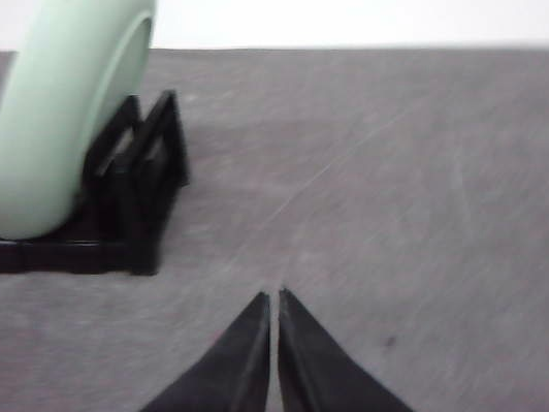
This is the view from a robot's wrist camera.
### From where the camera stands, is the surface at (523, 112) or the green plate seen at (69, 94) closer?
green plate seen at (69, 94)

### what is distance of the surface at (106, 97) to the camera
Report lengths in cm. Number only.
25.3

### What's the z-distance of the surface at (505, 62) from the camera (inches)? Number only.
24.0

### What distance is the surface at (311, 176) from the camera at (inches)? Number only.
15.4

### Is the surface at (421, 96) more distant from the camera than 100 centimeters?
No.

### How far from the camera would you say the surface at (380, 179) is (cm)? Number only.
38.4

